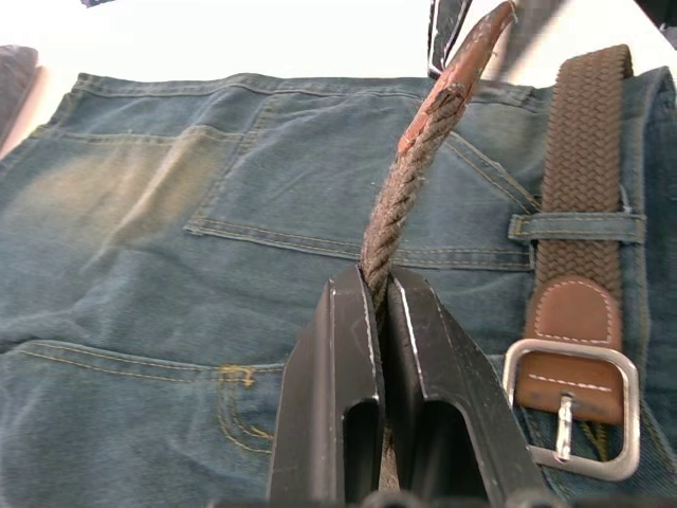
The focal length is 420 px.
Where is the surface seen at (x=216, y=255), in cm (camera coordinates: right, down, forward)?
(-6.9, 0.4, 24.6)

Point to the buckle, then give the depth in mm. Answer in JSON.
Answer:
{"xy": [571, 406], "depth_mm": 138}

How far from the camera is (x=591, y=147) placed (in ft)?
0.615

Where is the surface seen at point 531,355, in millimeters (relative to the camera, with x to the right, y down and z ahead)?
(74, 40, 153)

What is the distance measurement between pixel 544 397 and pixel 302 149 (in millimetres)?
202

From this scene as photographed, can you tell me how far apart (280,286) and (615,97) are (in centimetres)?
18.9

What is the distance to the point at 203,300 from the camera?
227mm

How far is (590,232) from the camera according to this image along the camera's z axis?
168 mm

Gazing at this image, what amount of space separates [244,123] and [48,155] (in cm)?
18.8

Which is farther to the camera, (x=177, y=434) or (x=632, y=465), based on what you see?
(x=177, y=434)

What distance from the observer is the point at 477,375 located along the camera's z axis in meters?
0.063

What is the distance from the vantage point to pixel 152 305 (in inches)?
9.11

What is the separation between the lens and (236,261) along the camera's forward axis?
24.0 centimetres

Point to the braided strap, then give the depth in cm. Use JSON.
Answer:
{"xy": [407, 180], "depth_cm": 8.0}

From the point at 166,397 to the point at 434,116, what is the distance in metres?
0.179

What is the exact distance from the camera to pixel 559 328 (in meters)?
0.154

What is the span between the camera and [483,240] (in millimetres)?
198

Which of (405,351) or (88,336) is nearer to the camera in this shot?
(405,351)

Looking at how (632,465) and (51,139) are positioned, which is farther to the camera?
(51,139)
